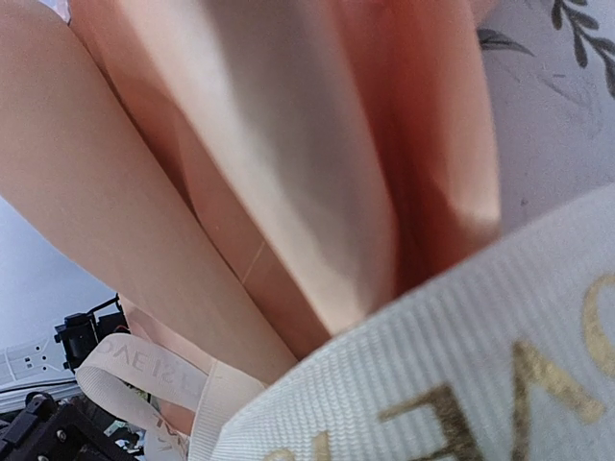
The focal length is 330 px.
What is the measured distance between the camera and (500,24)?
5.3cm

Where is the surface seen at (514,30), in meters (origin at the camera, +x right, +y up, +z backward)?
(0.043, 0.042, -0.051)

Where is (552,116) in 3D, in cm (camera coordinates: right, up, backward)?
(4.8, 2.2, -5.0)

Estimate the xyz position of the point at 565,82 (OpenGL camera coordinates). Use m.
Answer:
(0.050, 0.028, -0.046)

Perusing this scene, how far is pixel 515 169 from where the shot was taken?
5.8cm

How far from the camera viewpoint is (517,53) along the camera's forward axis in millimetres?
52

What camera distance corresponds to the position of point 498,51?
0.06m

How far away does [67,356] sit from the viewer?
40.2cm

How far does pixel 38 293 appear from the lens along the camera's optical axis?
55.2cm

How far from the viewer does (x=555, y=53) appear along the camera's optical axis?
4.5 centimetres

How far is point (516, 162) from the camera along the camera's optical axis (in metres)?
0.06

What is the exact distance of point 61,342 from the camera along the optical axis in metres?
0.41
